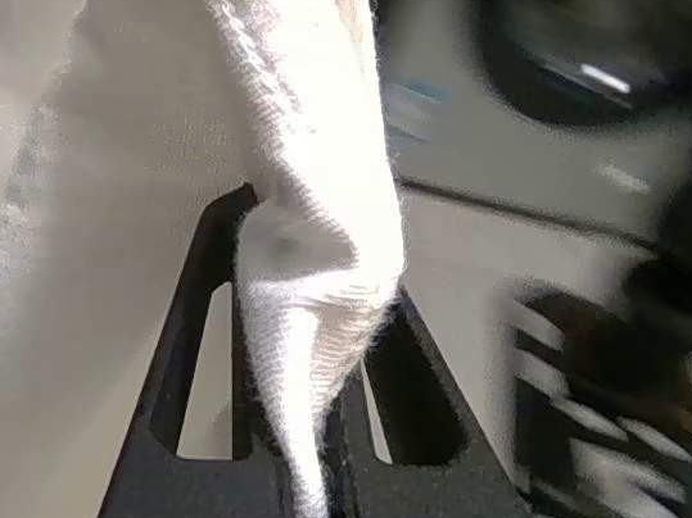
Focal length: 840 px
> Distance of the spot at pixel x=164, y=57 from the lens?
about 11.5 centimetres
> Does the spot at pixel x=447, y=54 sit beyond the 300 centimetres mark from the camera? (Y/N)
N
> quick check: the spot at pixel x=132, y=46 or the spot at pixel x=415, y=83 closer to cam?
the spot at pixel x=132, y=46
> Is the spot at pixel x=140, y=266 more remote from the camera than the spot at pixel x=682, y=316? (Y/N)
N
